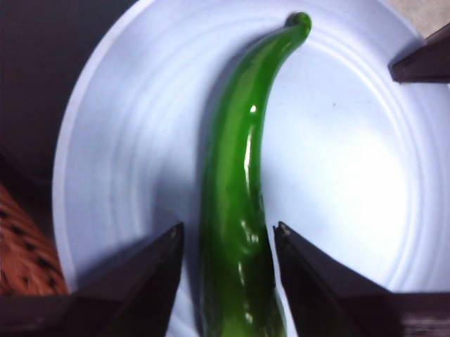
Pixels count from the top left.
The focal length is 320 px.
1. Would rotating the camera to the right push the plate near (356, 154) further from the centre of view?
No
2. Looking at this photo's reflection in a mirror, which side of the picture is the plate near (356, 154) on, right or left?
Left
